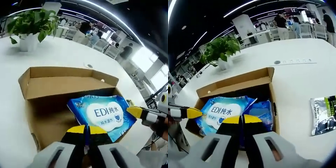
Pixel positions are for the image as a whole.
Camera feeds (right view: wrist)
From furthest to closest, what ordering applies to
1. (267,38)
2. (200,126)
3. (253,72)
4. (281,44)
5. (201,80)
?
(267,38) → (201,80) → (281,44) → (253,72) → (200,126)

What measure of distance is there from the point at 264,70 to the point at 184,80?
589.1cm

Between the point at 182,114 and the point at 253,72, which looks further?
the point at 253,72

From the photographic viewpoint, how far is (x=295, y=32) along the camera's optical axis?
1743 millimetres

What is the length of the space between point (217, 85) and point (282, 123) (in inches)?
14.54

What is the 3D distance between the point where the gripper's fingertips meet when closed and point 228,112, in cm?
4.3

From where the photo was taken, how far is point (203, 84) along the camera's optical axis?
1.965 feet

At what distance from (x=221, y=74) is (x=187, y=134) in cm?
53.3

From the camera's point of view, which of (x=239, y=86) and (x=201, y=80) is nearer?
(x=239, y=86)

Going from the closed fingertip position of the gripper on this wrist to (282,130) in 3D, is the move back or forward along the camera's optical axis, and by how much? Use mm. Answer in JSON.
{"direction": "forward", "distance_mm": 30}

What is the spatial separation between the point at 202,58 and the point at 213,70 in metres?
0.313

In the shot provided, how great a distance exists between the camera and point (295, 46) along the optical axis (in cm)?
49.1

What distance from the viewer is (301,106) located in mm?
185

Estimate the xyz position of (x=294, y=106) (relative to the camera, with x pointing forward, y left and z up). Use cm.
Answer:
(19.5, -13.5, -7.0)

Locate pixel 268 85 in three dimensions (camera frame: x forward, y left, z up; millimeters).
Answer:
(185, -43, -4)

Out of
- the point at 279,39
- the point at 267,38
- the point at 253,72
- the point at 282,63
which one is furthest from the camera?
the point at 267,38

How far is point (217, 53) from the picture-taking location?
48.7cm

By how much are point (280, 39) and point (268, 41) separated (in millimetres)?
539

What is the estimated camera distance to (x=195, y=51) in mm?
4278

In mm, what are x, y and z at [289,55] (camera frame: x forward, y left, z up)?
(416, -256, 181)

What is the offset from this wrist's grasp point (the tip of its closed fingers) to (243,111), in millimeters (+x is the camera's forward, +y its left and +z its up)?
(6, 9, 0)

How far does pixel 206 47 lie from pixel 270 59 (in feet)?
1.706

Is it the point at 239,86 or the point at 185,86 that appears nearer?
the point at 239,86

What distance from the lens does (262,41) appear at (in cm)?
268.5

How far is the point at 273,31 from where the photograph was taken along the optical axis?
2.173 m

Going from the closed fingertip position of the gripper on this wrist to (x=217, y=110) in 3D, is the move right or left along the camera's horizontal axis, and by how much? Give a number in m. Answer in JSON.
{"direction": "left", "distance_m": 0.075}

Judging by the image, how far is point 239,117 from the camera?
4.05 inches
